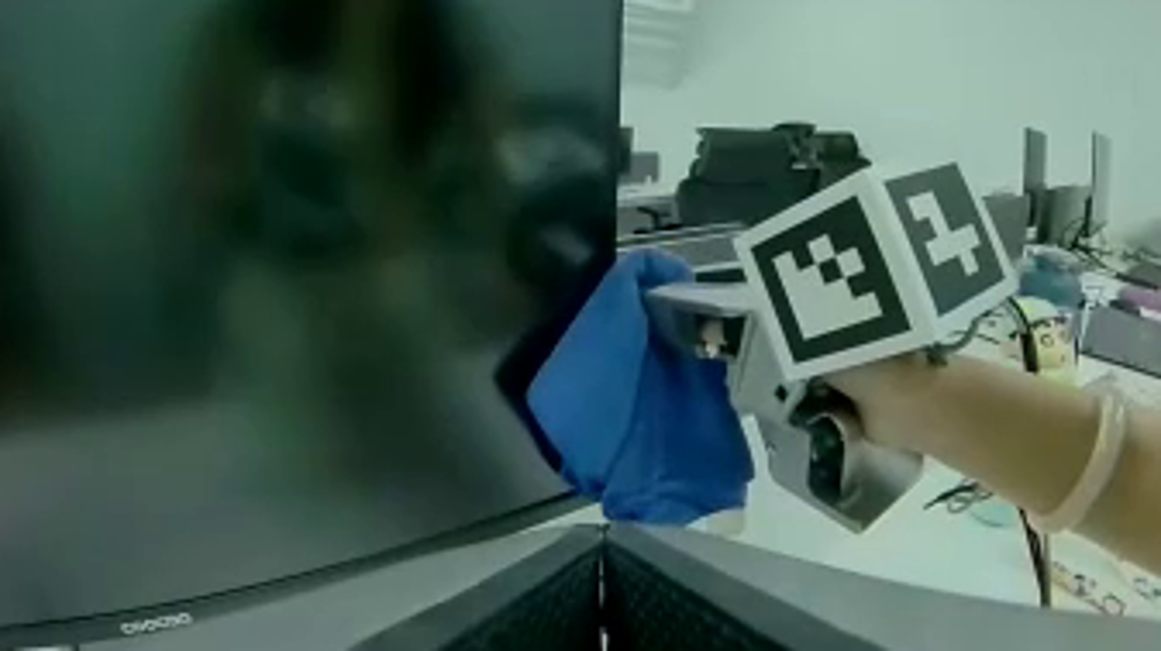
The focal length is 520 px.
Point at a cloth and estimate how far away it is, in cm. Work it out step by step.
Pixel: (635, 387)
Edges: (593, 291), (671, 526)
Span in the image = sqrt((671 - 593)^2 + (526 - 291)^2) = 248 px
Actual span: about 14.9 cm
Distance from the camera = focal length * actual span / span in the image = 520 * 14.9 / 248 = 31.2 cm
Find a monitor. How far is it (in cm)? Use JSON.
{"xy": [122, 263], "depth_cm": 17.8}
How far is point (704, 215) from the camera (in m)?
1.624
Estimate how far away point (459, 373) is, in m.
0.279
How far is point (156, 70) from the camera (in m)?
0.170
